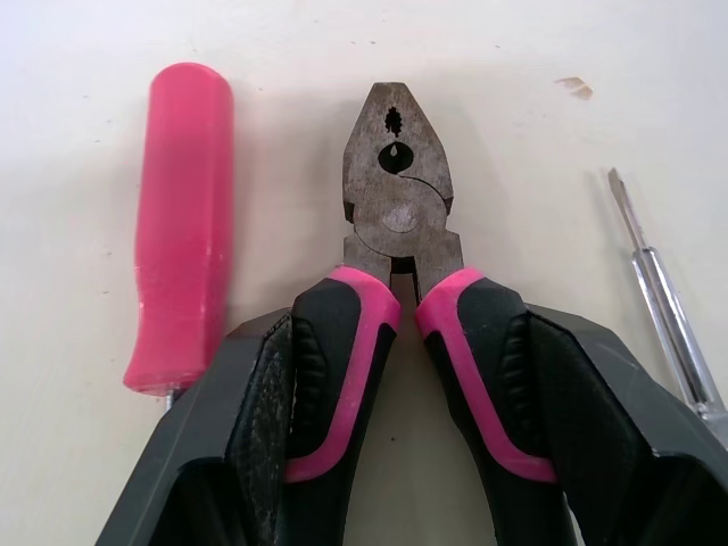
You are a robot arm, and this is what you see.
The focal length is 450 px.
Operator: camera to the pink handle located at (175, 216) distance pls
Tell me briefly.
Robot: 3.9 in or so.
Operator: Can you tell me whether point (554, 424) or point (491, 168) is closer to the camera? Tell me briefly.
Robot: Point (554, 424) is closer to the camera.
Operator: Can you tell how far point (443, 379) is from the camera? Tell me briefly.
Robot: The depth is 3.3 in.
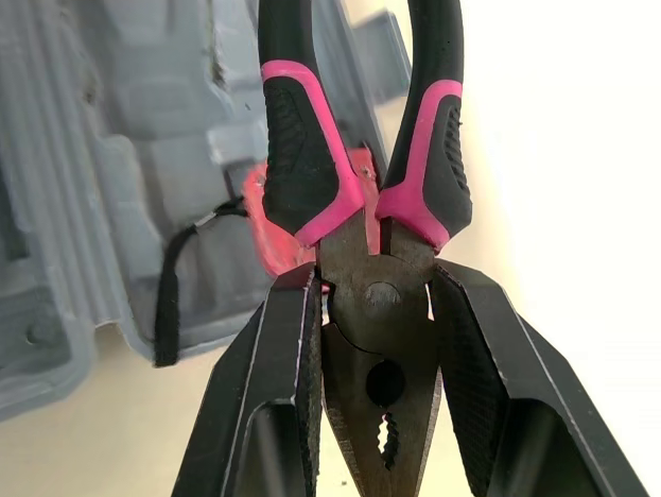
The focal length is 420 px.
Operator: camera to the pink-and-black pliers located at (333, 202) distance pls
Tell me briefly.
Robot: 3.4 in or so.
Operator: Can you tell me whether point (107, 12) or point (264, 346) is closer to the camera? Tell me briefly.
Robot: Point (264, 346) is closer to the camera.
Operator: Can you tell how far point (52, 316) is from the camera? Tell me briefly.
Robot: The depth is 5.7 in.
